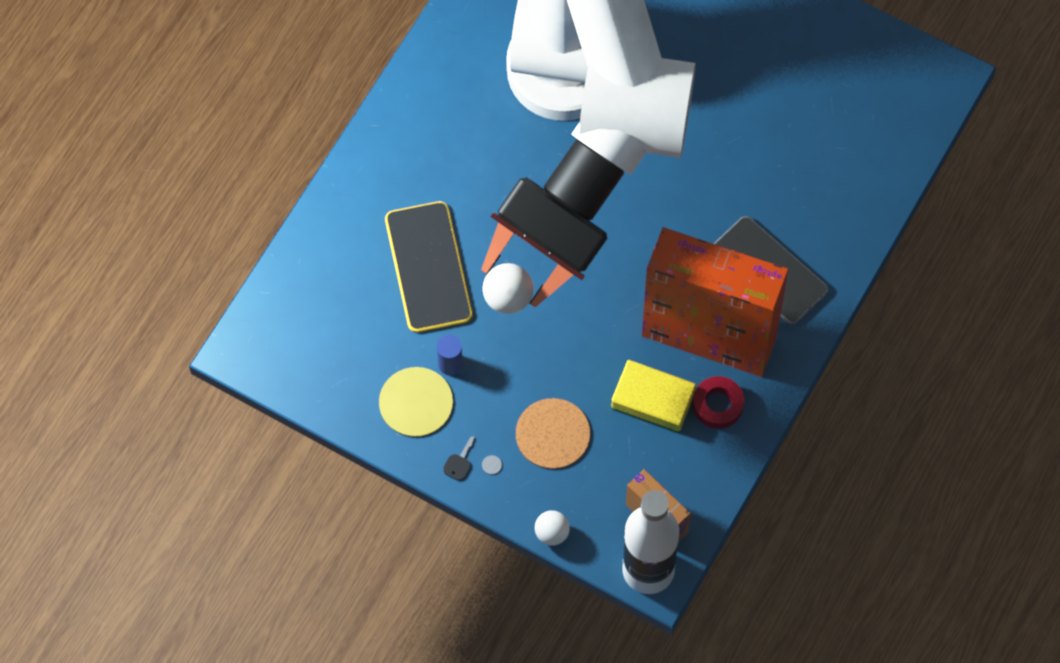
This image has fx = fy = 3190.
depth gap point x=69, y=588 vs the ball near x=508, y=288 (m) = 0.75
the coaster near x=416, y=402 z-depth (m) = 3.75
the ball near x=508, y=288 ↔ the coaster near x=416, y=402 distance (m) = 0.27
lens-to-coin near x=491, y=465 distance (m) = 3.73
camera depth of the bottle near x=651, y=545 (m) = 3.53
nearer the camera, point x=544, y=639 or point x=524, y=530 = point x=524, y=530
